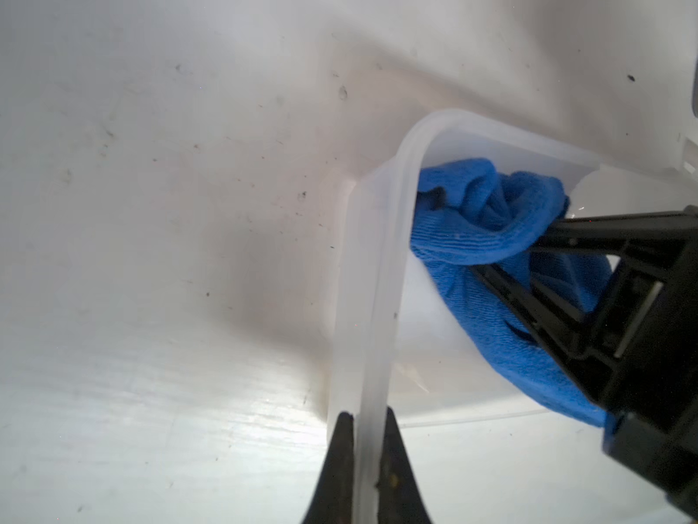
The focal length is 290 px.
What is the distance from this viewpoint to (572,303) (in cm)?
13.1

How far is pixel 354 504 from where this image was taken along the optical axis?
0.077m

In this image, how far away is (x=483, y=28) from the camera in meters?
0.164

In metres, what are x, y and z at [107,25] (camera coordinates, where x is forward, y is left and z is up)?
(0.107, 0.086, 0.079)

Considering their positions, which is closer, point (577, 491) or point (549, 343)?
point (549, 343)

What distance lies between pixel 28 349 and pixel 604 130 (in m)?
0.340

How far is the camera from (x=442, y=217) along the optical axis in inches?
4.93

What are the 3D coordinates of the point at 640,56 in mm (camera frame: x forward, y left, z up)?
(220, -230, 151)

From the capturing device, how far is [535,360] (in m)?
0.134

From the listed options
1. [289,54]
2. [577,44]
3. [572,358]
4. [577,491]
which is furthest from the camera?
[577,491]

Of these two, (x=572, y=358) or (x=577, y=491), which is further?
(x=577, y=491)

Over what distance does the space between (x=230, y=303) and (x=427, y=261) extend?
0.308 feet

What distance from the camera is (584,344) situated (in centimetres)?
10.4

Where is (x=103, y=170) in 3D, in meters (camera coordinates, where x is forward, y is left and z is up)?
(0.109, 0.089, 0.031)

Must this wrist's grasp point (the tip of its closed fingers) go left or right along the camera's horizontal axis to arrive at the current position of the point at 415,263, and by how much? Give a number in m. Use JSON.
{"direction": "right", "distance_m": 0.031}

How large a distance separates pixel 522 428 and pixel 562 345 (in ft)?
0.373

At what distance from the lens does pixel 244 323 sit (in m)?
0.130

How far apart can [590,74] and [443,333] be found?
0.671 feet

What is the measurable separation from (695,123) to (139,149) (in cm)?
42.9

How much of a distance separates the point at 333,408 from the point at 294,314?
4.8 centimetres

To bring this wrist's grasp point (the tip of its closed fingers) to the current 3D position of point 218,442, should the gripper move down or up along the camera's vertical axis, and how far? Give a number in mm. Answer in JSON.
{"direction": "down", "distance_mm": 24}

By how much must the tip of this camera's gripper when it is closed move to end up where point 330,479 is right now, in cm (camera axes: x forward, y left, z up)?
(-2.8, 0.8, 0.2)

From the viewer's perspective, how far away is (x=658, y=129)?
9.23 inches

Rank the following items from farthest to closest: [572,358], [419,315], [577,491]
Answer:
[577,491] > [419,315] > [572,358]

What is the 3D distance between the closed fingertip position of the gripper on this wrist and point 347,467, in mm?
25

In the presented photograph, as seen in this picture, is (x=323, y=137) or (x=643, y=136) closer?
(x=323, y=137)

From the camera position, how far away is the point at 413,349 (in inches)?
6.06
